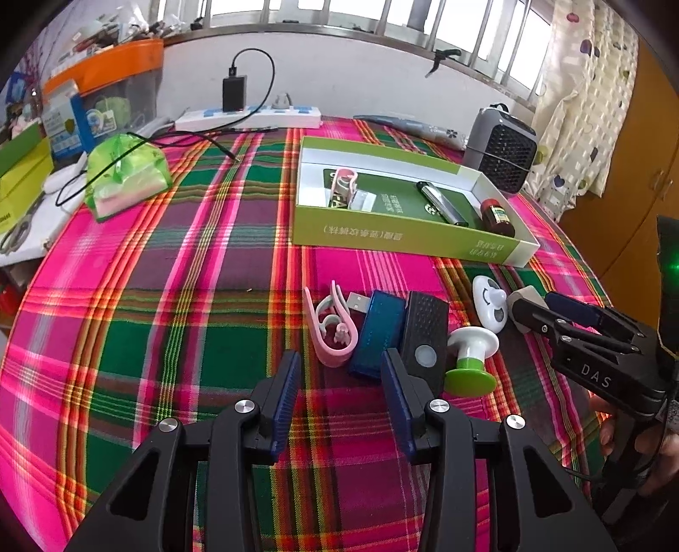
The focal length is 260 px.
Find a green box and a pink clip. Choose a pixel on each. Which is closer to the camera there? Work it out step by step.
Green box: pixel (317, 225), depth: about 17.5 cm
Pink clip: pixel (331, 357), depth: about 12.5 cm
Depths: 12.5 < 17.5
Closer to the camera: pink clip
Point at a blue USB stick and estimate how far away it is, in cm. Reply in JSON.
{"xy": [382, 325], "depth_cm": 14.2}
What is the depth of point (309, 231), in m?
0.179
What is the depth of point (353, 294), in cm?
15.6
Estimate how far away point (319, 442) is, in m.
0.110
